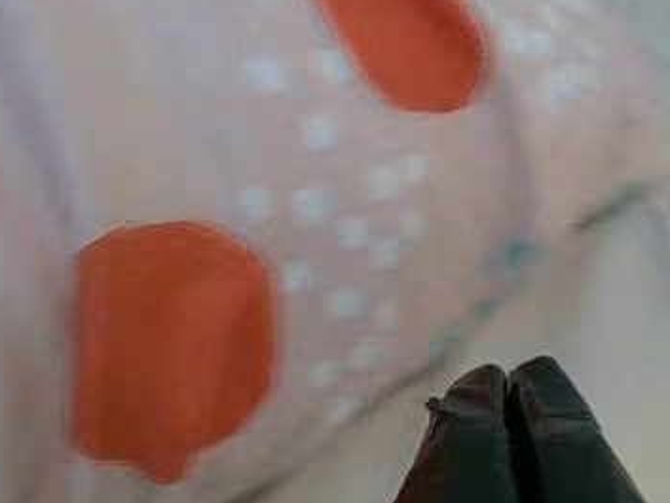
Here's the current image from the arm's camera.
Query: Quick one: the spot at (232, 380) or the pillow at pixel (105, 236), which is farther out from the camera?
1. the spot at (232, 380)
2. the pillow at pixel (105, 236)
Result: 1. the spot at (232, 380)
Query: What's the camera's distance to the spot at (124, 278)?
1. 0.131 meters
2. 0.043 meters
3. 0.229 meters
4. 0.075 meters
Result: 1. 0.131 meters
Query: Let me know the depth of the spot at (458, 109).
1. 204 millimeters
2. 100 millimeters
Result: 1. 204 millimeters
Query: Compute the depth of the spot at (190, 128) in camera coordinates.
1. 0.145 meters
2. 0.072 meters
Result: 1. 0.145 meters
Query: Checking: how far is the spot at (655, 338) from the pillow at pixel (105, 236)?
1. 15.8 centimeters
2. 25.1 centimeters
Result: 2. 25.1 centimeters
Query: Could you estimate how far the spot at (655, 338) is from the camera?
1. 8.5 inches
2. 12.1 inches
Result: 2. 12.1 inches
